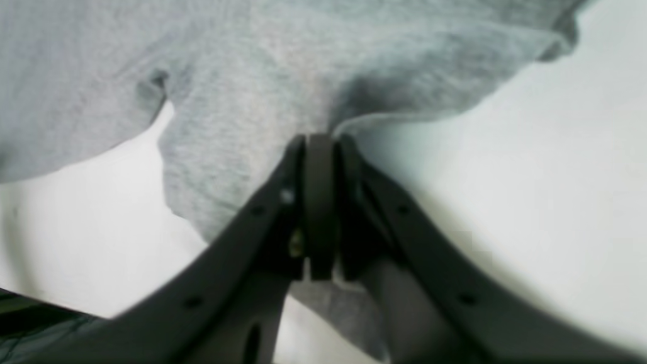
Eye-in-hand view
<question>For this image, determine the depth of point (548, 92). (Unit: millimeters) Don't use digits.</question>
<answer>ninety-five millimetres</answer>
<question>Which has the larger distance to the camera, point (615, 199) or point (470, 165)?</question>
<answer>point (470, 165)</answer>
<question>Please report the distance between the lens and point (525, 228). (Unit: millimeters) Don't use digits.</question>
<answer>one hundred two millimetres</answer>
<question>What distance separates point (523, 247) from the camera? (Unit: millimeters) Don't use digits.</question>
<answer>one hundred two millimetres</answer>
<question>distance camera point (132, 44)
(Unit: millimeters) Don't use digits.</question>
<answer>two hundred six millimetres</answer>
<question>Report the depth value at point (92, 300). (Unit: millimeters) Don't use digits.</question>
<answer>two hundred seventy-three millimetres</answer>
